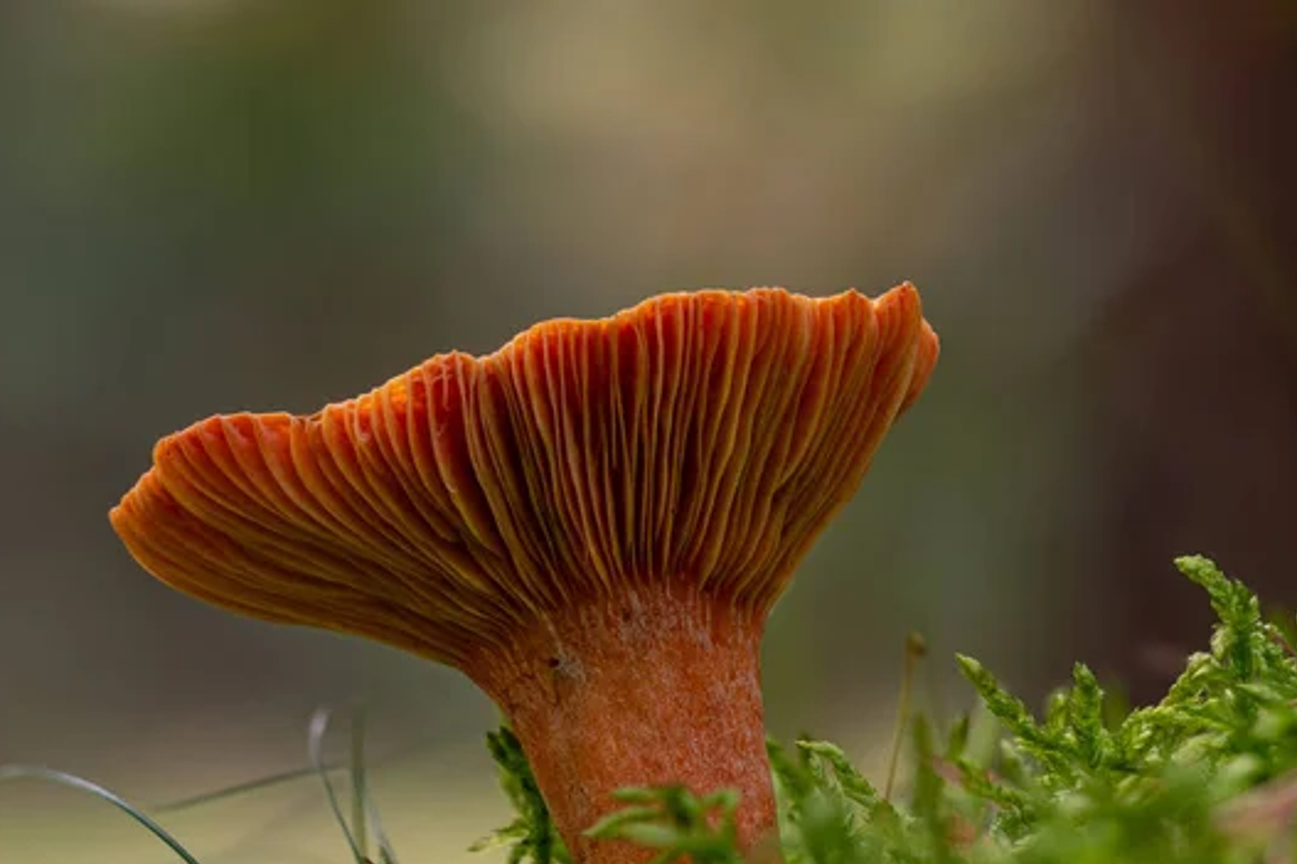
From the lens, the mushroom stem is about 15.0 centimeters away.
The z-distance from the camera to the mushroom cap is 14.7 centimeters.
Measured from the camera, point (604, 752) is 15.0 centimeters away.
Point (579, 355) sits 13.8 centimeters from the camera.
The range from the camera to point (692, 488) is 15.2 centimeters.
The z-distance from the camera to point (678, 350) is 13.8 centimeters.
